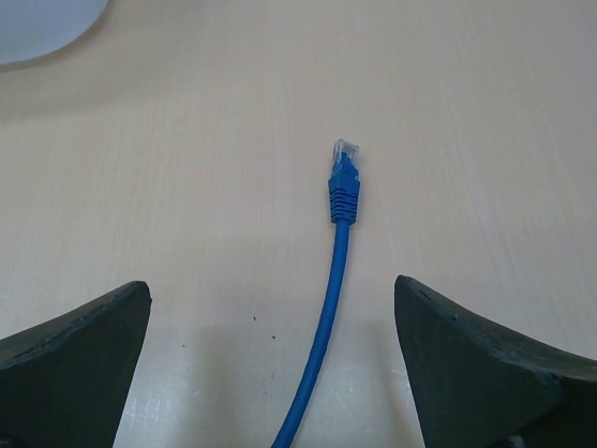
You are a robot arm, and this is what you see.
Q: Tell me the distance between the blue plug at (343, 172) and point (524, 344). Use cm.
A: 13.3 cm
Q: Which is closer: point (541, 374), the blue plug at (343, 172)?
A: Point (541, 374)
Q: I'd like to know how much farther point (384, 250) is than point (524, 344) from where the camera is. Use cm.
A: 10.6 cm
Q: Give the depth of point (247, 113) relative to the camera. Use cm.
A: 23.9 cm
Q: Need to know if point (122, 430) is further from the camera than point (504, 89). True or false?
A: False
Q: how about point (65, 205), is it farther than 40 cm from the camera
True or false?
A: False
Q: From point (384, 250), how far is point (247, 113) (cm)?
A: 11.0 cm
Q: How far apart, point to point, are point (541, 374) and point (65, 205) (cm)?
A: 21.8 cm
